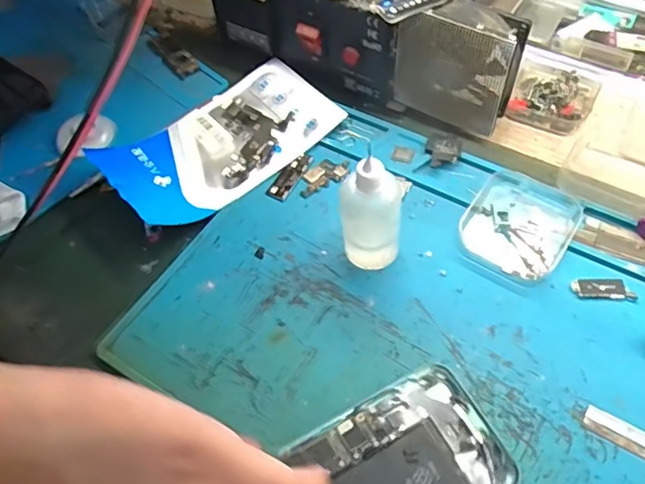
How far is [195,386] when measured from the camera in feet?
1.03

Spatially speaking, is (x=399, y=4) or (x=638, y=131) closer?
(x=399, y=4)

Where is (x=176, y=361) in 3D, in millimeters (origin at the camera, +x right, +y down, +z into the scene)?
(-84, 68, 321)

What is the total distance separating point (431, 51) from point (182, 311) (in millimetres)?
231

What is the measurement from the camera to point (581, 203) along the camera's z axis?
354 millimetres

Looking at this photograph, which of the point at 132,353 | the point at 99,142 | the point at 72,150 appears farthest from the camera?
the point at 99,142

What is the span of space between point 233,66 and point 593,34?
0.30m

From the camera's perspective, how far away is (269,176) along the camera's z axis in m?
0.39

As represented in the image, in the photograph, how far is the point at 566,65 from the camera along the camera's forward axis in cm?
42.3

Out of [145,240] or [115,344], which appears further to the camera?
[145,240]

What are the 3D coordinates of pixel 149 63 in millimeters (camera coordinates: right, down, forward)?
(-137, -142, 446)

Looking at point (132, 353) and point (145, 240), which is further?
point (145, 240)

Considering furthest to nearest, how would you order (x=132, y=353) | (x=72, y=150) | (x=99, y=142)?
(x=99, y=142)
(x=72, y=150)
(x=132, y=353)

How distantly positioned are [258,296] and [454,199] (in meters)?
0.15

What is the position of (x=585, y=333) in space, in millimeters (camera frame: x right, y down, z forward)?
(150, 52, 312)

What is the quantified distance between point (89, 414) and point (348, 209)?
0.547ft

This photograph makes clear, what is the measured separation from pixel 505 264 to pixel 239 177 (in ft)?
0.61

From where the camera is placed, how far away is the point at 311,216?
0.38 meters

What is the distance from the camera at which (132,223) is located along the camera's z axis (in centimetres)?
38.0

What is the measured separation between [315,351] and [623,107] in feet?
0.96

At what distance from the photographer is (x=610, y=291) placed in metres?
0.32

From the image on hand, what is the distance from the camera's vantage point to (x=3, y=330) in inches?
14.13

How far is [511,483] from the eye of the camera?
0.27m
